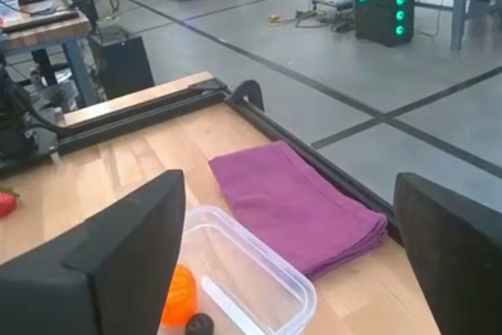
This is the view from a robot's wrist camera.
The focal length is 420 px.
**Question:** lateral offset of the purple cloth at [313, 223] from the end effector's fingertips. Give it in inches.
**Answer:** 2.2 in to the right

**Question:** what's the forward distance to the orange ball from the fingertips along the approach axis
Give it in inches.
**Answer:** ~7.3 in

**Question:** Where is the purple cloth vertically relative to where my hand is pointing, in the wrist camera image in inches?
**Answer:** 7.6 in down

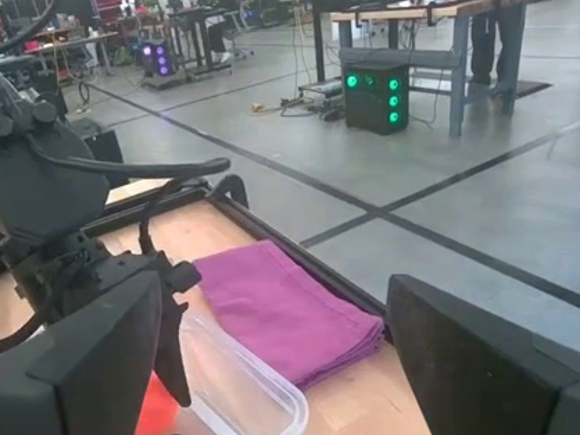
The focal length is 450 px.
**Question:** lateral offset of the purple cloth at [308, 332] from the end effector's fingertips. Give it in inches.
**Answer:** 2.4 in to the right

**Question:** what's the forward distance to the purple cloth from the fingertips along the approach axis
Give it in inches.
**Answer:** ~10.9 in

**Question:** Where is the purple cloth vertically relative to where my hand is pointing, in the wrist camera image in inches?
**Answer:** 7.7 in down

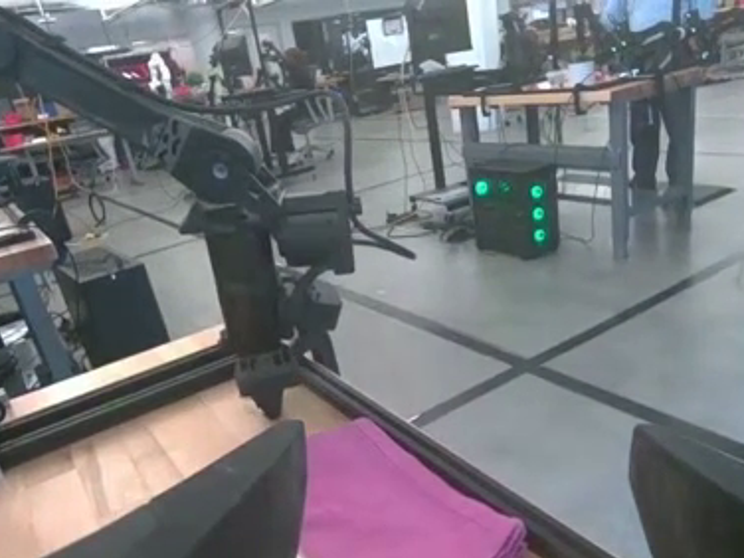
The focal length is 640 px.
**Question:** lateral offset of the purple cloth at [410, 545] from the end effector's fingertips. Give it in inches.
**Answer:** 0.6 in to the left

**Question:** what's the forward distance to the purple cloth from the fingertips along the approach axis
Give it in inches.
**Answer:** ~10.8 in

**Question:** Where is the purple cloth vertically relative to where my hand is pointing, in the wrist camera image in inches?
**Answer:** 8.9 in down

